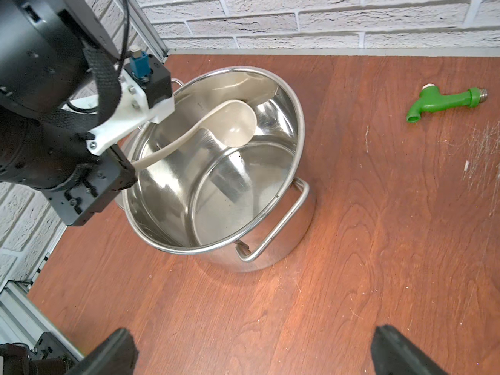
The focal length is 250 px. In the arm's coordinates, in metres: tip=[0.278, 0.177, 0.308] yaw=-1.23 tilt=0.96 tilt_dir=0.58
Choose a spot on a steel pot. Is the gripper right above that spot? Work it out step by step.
Steel pot: at (221, 204)
Where the gripper would land: (327, 335)
Error right in the picture ≈ -0.174 m
Error up in the picture ≈ 0.208 m
Picture right, in the arm's axes = (cos(yaw), sin(yaw)) = (cos(-1.23), sin(-1.23)) = (0.334, -0.942)
Picture up, in the arm's axes = (-sin(yaw), cos(yaw)) = (0.942, 0.334)
Move = error right · picture right + error up · picture up = -0.174 · (0.334, -0.942) + 0.208 · (0.942, 0.334) = (0.138, 0.233) m
Goal = tip + move = (0.278, 0.177) + (0.138, 0.233) = (0.416, 0.410) m
Length of the move = √(0.138² + 0.233²) = 0.271 m
Lined up (within 0.02 m)? 0.271 ≥ 0.02, so no
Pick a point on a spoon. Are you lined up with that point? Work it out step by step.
Spoon: at (231, 120)
Where the gripper would land: (327, 335)
Error right in the picture ≈ -0.133 m
Error up in the picture ≈ 0.338 m
Picture right, in the arm's axes = (cos(yaw), sin(yaw)) = (cos(-1.23), sin(-1.23)) = (0.334, -0.942)
Picture up, in the arm's axes = (-sin(yaw), cos(yaw)) = (0.942, 0.334)
Move = error right · picture right + error up · picture up = -0.133 · (0.334, -0.942) + 0.338 · (0.942, 0.334) = (0.274, 0.238) m
Goal = tip + move = (0.278, 0.177) + (0.274, 0.238) = (0.552, 0.415) m
Length of the move = √(0.274² + 0.238²) = 0.363 m
Lined up (within 0.02 m)? 0.363 ≥ 0.02, so no
